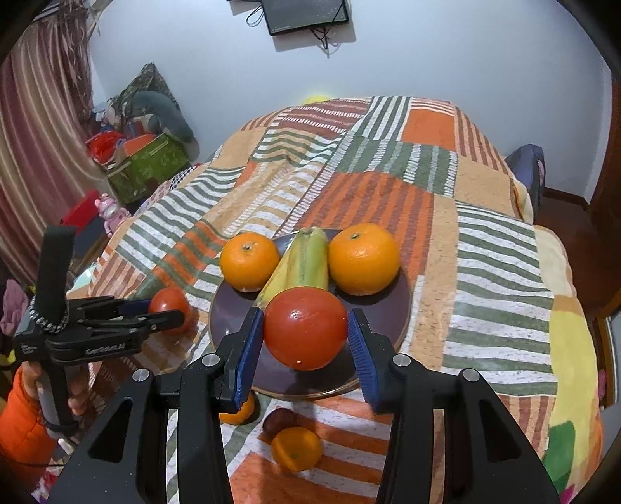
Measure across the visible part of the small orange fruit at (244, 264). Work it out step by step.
Actual span ≈ 5.9 cm
Opposite edges: (231, 285), (263, 236)
Apparent span = √((263 - 231)² + (285 - 236)²) = 59 px
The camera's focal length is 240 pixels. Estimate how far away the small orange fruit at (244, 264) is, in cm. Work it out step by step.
Distance = focal length × actual span / apparent span = 240 × 5.9 / 59 = 24.0 cm
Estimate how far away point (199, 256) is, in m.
0.317
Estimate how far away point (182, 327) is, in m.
0.218
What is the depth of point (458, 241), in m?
0.230
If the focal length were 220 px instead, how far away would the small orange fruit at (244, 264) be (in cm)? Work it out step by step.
Distance = focal length × actual span / apparent span = 220 × 5.9 / 59 = 22.0 cm
